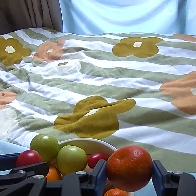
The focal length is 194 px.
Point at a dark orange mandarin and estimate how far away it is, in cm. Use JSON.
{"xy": [129, 168], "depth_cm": 12.8}
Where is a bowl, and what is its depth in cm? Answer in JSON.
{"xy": [97, 144], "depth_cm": 34.7}
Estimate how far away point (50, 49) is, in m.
1.177
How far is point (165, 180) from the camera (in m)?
0.101
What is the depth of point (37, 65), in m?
1.072
